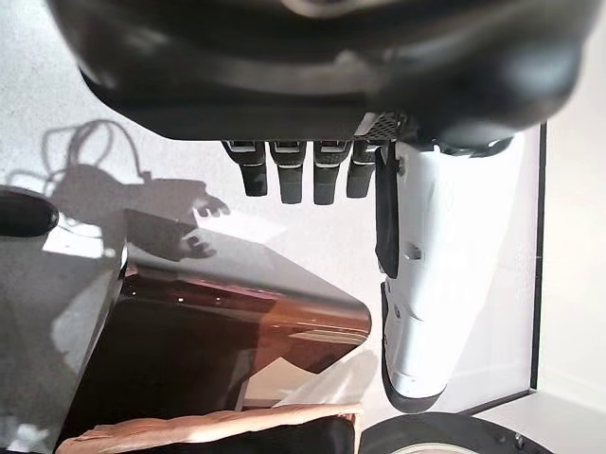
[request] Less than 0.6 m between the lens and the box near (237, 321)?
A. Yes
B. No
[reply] A
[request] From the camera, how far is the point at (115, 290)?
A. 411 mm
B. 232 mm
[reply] B
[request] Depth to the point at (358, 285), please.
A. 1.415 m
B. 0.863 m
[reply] B
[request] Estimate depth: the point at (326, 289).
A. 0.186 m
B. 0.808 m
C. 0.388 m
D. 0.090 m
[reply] C
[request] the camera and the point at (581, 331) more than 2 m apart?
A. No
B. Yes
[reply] A
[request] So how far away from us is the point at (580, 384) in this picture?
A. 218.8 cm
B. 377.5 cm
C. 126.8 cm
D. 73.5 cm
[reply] C
